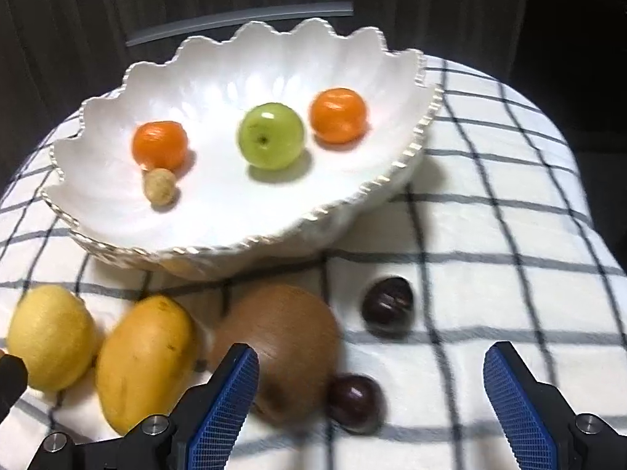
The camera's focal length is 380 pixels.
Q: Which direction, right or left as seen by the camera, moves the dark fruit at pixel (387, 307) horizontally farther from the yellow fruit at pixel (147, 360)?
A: right
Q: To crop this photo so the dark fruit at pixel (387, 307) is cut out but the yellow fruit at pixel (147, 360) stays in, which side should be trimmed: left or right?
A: right
